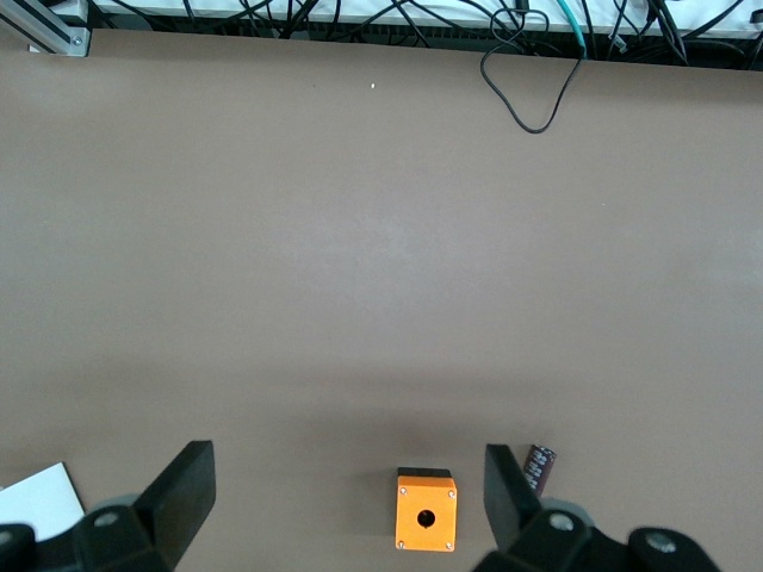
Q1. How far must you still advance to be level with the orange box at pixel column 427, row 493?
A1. ~370 millimetres

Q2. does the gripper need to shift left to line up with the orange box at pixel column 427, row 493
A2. nope

